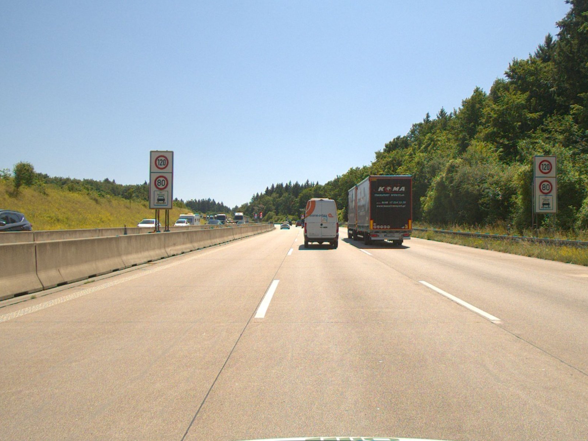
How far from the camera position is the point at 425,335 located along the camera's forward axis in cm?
797

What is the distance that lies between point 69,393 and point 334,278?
11.2 m

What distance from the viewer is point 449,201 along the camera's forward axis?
56883 millimetres

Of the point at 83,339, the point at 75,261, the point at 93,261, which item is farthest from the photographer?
the point at 93,261

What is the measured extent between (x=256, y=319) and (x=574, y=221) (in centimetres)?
2656

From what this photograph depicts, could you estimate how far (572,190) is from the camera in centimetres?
3258

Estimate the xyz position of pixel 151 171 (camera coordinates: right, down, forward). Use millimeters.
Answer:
(-7388, -2414, 31171)

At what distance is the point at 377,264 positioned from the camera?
2107cm

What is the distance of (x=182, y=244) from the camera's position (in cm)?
2876

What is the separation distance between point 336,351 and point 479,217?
4471cm

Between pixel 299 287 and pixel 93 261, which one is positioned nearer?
pixel 299 287

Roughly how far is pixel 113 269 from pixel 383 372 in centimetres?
1357

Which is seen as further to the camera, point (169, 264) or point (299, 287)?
point (169, 264)

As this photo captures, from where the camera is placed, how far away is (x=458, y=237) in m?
39.4

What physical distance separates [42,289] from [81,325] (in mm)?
4838

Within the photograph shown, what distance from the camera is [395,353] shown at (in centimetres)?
691

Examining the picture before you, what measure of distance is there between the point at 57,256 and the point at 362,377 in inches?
420

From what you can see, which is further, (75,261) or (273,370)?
(75,261)

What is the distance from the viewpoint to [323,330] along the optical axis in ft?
27.6

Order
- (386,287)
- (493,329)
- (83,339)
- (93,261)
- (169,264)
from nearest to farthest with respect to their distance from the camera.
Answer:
(83,339) < (493,329) < (386,287) < (93,261) < (169,264)

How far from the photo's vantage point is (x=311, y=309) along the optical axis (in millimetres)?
10324

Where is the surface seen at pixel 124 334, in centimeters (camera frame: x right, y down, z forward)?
(-233, 148, 825)

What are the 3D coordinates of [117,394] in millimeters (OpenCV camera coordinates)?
(-1592, 1489, 5428)
